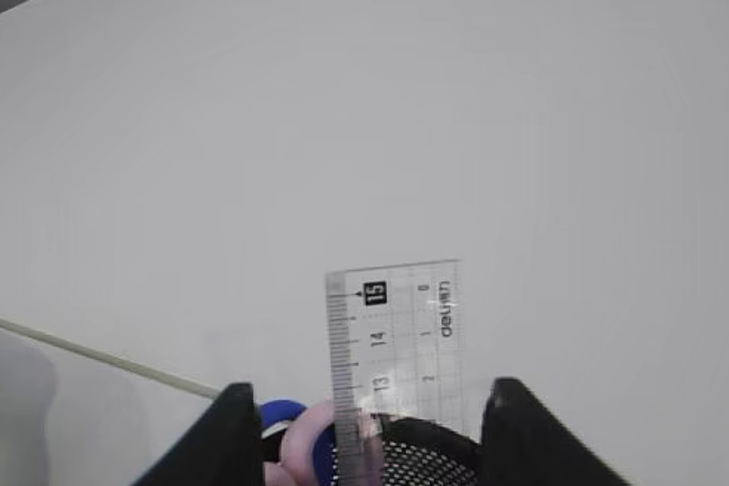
<question>How far is the ruler located at column 391, row 314 beyond where the jaws currently end, along the gripper axis?</question>
<answer>Approx. 3.0 cm.</answer>
<question>How much left-right adjustment before the fingers are lined up with the ruler located at column 391, row 314?</question>
<answer>0.6 cm right.</answer>
